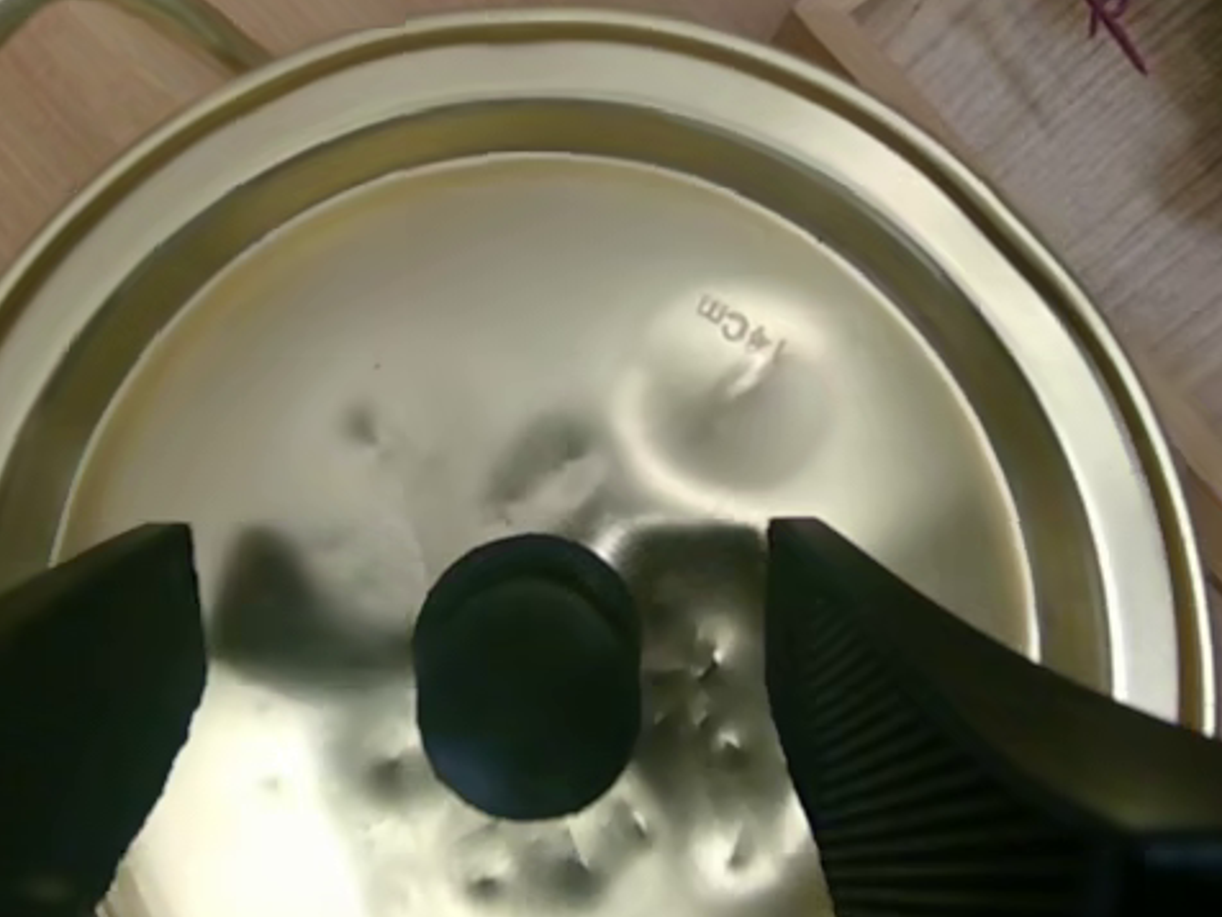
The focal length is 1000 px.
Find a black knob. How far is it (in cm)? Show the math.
Location: (524, 671)
Endpoints: (414, 678), (640, 678)
Size in pixels = 640 − 414 = 226 px
Real size ≈ 2.3 cm
Distance = focal length × real size ÷ size in pixels = 1000 × 2.3 ÷ 226 = 10.2 cm
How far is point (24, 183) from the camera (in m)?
0.20
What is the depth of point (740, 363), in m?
0.13
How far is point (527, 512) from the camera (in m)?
0.13
